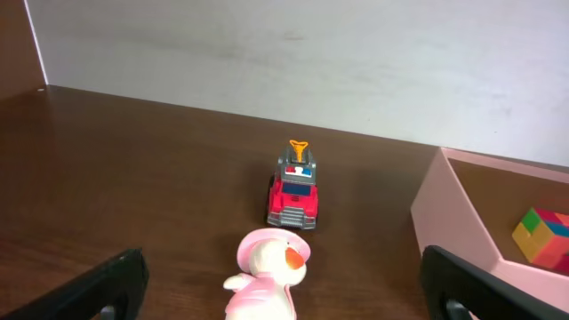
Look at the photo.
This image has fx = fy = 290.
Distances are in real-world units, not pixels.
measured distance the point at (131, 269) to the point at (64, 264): 9.6 inches.
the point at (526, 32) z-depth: 19.8 inches.
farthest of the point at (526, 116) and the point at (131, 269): The point at (526, 116).
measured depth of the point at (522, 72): 21.0 inches.
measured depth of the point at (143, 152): 17.5 inches.
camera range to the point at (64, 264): 10.3 inches.
